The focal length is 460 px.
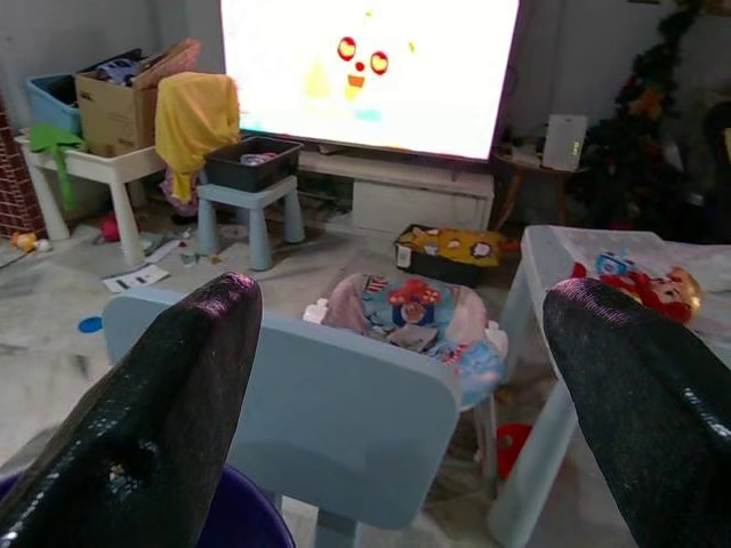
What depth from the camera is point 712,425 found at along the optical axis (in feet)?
0.200

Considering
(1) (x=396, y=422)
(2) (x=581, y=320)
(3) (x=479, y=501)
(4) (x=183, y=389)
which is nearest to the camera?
(4) (x=183, y=389)

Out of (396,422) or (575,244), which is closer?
(396,422)

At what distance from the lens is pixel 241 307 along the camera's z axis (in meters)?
0.089

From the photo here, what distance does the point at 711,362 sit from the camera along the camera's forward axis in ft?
0.217

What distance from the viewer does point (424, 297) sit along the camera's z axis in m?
1.271

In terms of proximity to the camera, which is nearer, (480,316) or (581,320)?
(581,320)

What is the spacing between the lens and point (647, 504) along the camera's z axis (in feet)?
0.231

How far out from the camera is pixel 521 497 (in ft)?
2.778

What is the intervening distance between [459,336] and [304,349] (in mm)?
768

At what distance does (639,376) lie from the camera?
70 mm

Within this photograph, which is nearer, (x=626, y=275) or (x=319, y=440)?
(x=319, y=440)

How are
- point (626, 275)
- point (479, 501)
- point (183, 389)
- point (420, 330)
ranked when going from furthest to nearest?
1. point (420, 330)
2. point (479, 501)
3. point (626, 275)
4. point (183, 389)

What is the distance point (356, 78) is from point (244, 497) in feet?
5.749

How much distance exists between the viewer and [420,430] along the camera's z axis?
0.416m

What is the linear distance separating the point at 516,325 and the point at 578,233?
0.273 meters

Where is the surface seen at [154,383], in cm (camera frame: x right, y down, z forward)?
(-2.8, 1.6, 6.2)

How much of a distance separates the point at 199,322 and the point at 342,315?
101.4 cm

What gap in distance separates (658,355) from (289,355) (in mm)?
382

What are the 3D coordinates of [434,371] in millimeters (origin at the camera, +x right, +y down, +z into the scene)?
(59, 90, 398)

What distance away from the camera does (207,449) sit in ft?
0.242

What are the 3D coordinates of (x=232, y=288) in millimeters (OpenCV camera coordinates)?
(-26, 4, 90)

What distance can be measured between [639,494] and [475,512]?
39.95 inches
